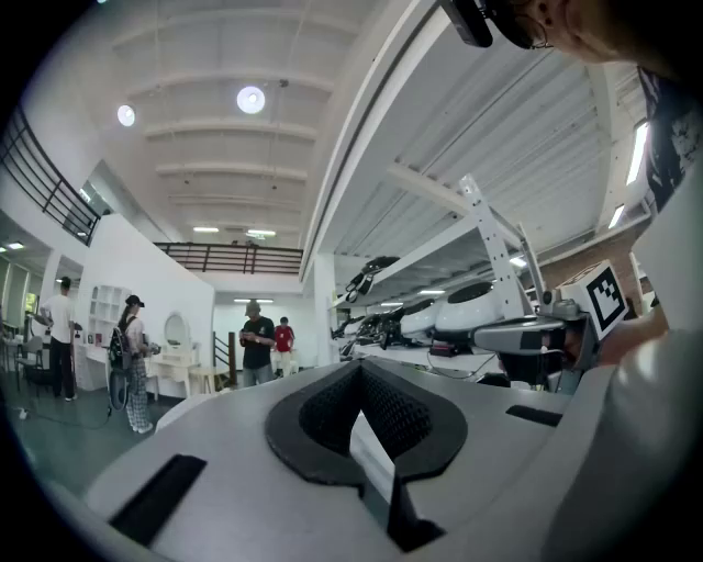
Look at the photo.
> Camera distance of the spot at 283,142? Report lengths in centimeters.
Somewhere near 377.9 cm.
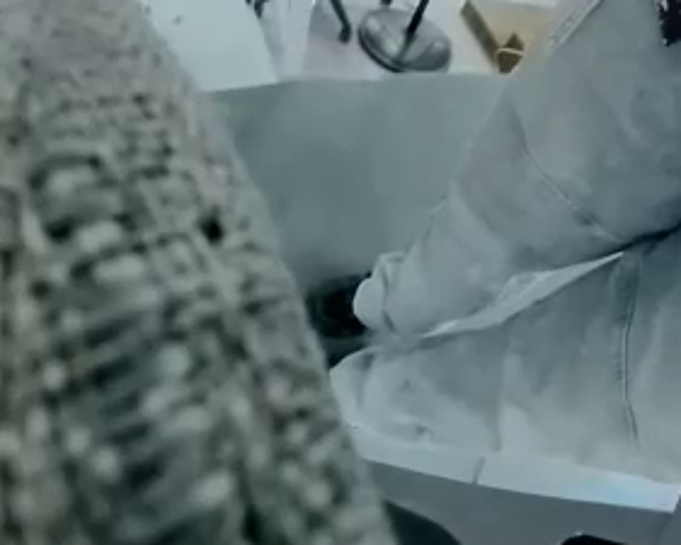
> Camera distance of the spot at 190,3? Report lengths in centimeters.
Somewhere near 108.8 cm.
